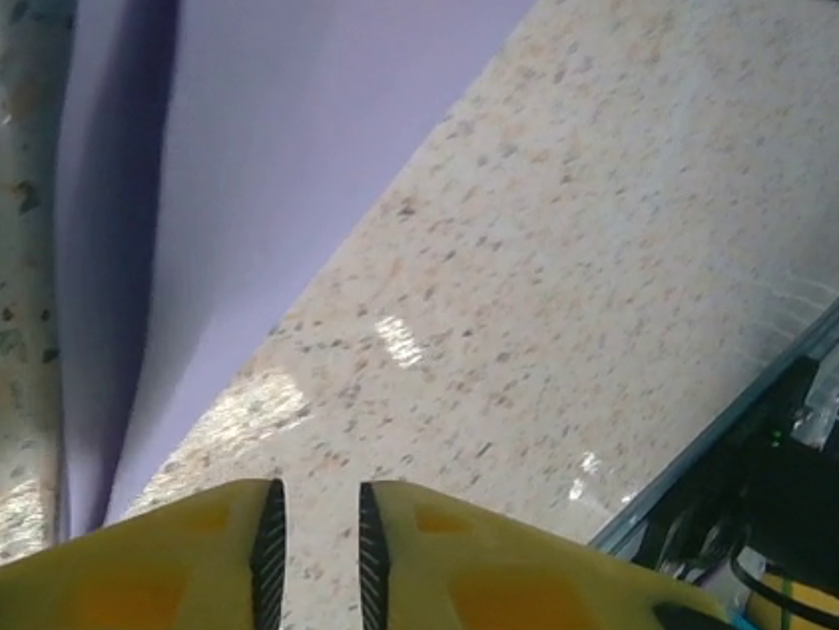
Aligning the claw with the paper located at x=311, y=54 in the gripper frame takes 0.2 cm to the left and 4.6 cm up.
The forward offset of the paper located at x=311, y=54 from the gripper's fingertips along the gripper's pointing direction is 3.9 cm.
